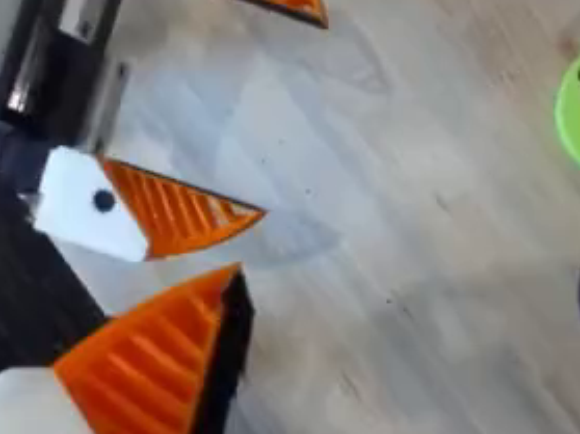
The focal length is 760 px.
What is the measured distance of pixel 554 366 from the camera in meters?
0.497

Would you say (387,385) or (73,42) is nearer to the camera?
(73,42)

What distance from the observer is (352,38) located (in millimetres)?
539

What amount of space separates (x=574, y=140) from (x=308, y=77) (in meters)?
0.188

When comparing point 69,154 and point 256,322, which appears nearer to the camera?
point 69,154

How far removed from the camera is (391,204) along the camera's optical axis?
0.528m

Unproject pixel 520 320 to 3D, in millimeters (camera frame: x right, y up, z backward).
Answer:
(158, -71, -504)

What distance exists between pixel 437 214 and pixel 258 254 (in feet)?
0.424

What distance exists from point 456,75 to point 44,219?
0.293 m

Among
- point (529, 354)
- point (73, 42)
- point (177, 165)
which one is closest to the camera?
point (73, 42)

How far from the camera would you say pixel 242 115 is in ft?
1.817

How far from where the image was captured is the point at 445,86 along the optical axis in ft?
1.718

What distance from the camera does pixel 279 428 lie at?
1.762 feet

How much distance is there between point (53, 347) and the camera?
169.5 centimetres

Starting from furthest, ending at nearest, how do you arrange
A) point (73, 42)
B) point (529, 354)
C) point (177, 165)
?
1. point (177, 165)
2. point (529, 354)
3. point (73, 42)

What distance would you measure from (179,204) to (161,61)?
0.232m

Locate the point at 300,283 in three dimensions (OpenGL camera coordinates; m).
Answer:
(0.008, -0.047, -0.539)

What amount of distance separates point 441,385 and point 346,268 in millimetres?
105

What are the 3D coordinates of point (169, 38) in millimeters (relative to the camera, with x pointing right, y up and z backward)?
(-83, 126, -569)

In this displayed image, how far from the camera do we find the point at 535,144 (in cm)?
50.8

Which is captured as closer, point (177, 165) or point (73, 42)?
point (73, 42)

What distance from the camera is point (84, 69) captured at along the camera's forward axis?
0.363 m

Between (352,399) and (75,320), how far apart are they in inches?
49.70
